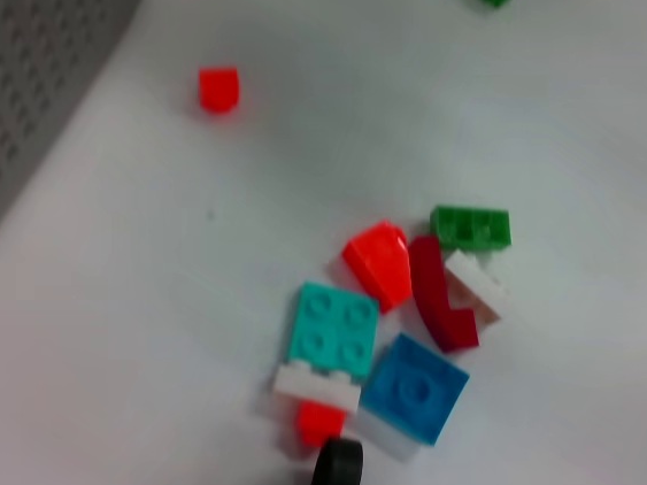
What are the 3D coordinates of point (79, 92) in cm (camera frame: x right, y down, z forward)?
(-9.3, -5.7, 27.0)

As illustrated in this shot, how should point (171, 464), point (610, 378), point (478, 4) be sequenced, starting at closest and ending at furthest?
point (171, 464)
point (610, 378)
point (478, 4)

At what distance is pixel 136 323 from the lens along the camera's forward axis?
10.27 inches

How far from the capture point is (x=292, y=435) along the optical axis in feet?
0.847

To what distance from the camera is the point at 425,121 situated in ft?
1.026

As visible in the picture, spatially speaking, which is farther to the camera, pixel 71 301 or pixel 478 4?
pixel 478 4

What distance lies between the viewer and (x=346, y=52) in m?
0.318

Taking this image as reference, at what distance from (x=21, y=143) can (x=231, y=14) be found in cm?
11.9

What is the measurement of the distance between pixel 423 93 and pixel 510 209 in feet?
0.215

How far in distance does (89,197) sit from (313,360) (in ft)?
0.354

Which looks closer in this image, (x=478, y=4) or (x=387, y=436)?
(x=387, y=436)

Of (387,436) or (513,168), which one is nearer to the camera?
(387,436)

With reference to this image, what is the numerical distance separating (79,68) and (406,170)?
0.136 m

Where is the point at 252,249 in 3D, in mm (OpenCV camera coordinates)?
(-28, 3, 278)

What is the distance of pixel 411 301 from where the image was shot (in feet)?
0.931

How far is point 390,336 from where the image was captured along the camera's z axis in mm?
278

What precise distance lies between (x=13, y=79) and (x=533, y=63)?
231 millimetres

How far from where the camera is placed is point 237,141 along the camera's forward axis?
29.3 cm

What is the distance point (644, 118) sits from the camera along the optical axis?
335 mm

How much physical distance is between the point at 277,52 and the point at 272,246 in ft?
0.300

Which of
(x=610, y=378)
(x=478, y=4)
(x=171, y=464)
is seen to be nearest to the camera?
(x=171, y=464)

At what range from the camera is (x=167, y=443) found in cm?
25.0

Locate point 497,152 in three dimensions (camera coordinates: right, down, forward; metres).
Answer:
(0.077, -0.040, 0.314)
